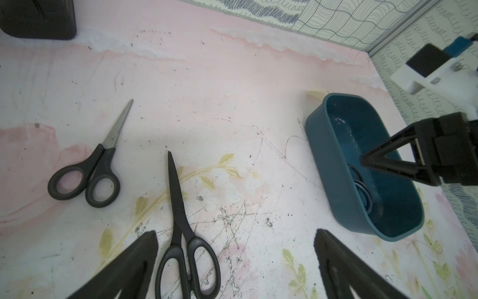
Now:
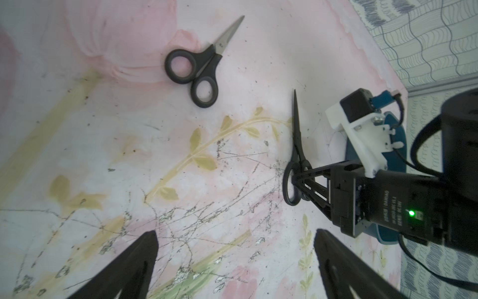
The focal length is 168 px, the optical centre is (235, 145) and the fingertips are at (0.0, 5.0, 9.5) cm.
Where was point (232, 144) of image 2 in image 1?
[155, 222]
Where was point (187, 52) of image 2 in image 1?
[70, 166]
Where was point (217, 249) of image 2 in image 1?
out of view
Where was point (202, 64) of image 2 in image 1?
[91, 168]
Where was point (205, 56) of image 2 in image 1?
[92, 159]
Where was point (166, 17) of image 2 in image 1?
[46, 147]
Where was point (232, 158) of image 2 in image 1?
[160, 237]
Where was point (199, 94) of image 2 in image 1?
[100, 195]
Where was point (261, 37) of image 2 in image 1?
[159, 105]
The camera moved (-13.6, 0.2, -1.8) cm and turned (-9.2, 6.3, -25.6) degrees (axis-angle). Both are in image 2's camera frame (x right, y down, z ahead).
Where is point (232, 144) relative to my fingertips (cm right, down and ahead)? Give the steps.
Same point in image 1: (155, 222)
Lens distortion: small
With the camera's turn undone = (155, 222) rotated by (9.2, -6.3, 25.6) degrees = (115, 150)
Disparity in x = 115 − 232 = -117 px
Pixels from centre = 115 − 235 = -120 px
Depth = (focal length × move right − pixels from centre × move ahead) / disparity = (168 × (-13.6) − (-120) × (-1.8)) / (-117) = (-2284.8 − 216) / (-117) = -2500.8 / (-117) = 21.4 cm
Right of the camera = (x − centre x) × depth / focal length = (232 − 235) × 21.4 / 168 = -0.4 cm
Down from the camera = (y − centre y) × depth / focal length = (144 − 145) × 21.4 / 168 = -0.1 cm
Offset = (right, down, depth) − fingertips = (-0.4, -0.1, 21.4) − (0.0, 5.0, 9.5) = (-0.4, -5.1, 11.9) cm
Would closing now pinch that exact spot? no
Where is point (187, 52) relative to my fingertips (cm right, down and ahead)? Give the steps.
Same point in image 1: (70, 166)
Lens distortion: small
With the camera's turn undone = (70, 166) rotated by (9.2, -6.3, 25.6) degrees = (38, 51)
Disparity in x = 38 − 187 = -149 px
Pixels from centre = 38 − 235 = -197 px
Depth = (focal length × move right − pixels from centre × move ahead) / disparity = (168 × (-13.6) − (-197) × (-1.8)) / (-149) = (-2284.8 − 354.6) / (-149) = -2639.4 / (-149) = 17.7 cm
Right of the camera ≈ -5.1 cm
Down from the camera ≈ -9.2 cm
Offset = (right, down, depth) − fingertips = (-5.1, -9.2, 17.7) − (0.0, 5.0, 9.5) = (-5.1, -14.2, 8.2) cm
Would closing now pinch that exact spot? no
